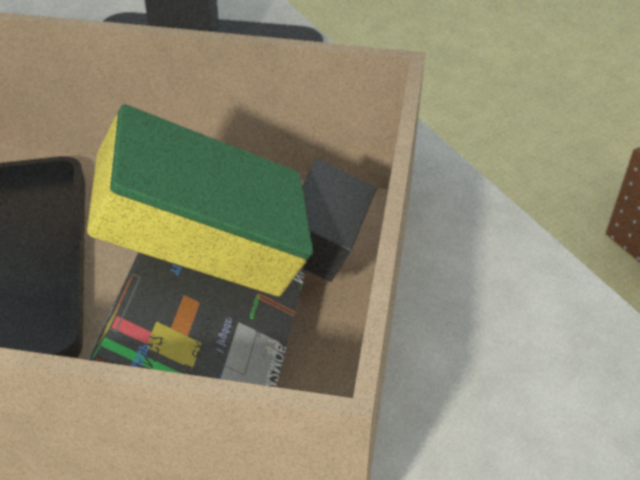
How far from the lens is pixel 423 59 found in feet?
1.851

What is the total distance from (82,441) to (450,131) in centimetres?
197.0

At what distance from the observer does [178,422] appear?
1.259ft

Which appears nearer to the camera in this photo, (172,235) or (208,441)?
(208,441)

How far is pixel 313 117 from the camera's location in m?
0.612

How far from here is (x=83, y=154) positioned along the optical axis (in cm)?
67.5

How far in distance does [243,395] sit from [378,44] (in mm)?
2351

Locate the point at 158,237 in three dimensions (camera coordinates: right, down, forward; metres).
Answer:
(-0.081, -0.001, 0.423)

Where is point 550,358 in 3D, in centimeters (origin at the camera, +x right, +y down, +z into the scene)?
(14.6, 7.5, 53.3)

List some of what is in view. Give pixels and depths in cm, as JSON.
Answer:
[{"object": "sponge", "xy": [198, 203], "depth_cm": 42.2}]

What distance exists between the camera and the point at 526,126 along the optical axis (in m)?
2.301

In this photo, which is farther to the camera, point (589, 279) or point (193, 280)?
point (589, 279)

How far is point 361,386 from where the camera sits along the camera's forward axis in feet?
1.210

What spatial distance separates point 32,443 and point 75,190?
246 mm

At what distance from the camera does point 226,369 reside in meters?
0.459

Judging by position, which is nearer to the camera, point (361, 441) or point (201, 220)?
point (361, 441)

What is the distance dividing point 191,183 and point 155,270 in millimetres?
69

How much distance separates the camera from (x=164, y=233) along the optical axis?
421mm
